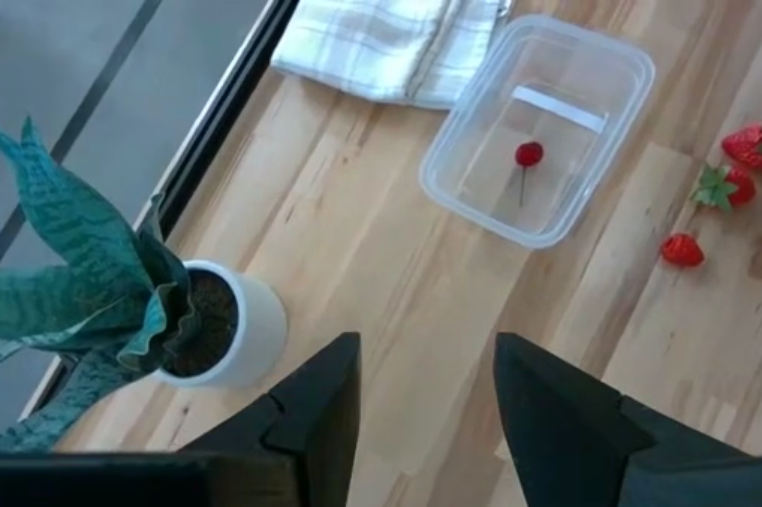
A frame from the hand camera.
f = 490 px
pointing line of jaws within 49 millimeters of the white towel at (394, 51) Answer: No.
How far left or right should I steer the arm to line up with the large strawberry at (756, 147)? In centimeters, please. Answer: Should be 25.6 centimeters to the right.
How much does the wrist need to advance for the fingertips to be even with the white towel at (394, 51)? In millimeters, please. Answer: 383 millimeters ahead.
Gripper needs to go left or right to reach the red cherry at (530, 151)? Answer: I'd say right.
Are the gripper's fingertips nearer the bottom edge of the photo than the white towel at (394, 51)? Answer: Yes.
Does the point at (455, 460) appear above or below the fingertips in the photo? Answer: The point at (455, 460) appears below the fingertips in the photo.
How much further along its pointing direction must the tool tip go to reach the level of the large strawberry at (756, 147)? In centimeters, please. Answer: About 26.8 centimeters along the axis.
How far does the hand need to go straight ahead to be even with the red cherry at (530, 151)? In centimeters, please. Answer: Estimated 31.1 centimeters.
